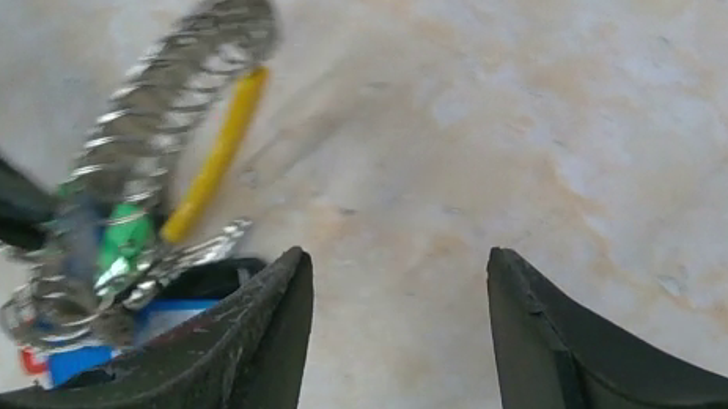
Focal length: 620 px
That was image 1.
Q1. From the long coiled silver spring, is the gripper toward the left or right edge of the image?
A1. Right.

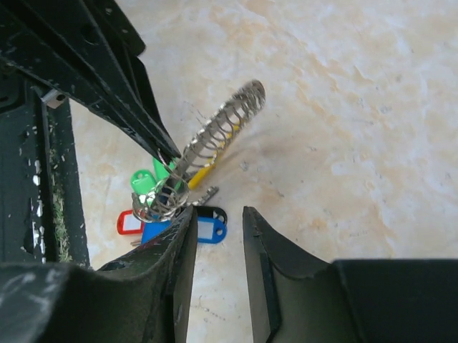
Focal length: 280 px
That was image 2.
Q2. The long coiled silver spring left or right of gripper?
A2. Left.

